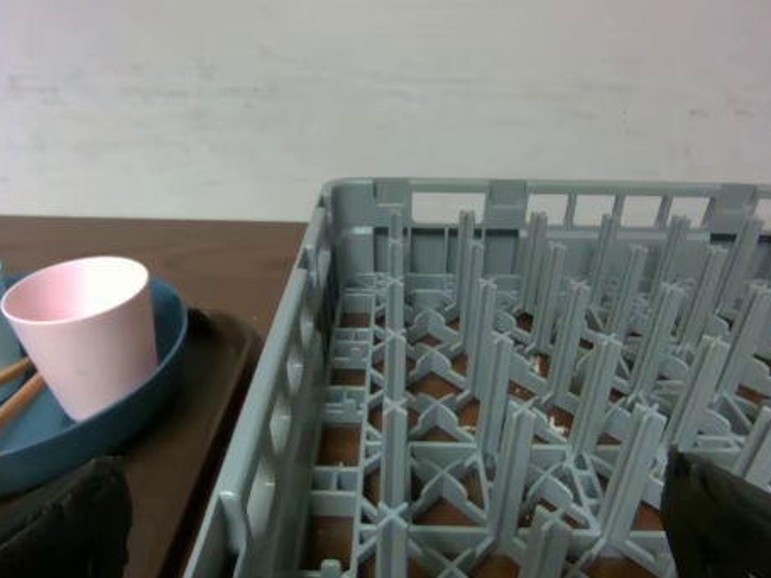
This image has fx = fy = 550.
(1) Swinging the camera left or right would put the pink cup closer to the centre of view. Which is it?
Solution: left
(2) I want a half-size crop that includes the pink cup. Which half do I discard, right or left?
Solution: right
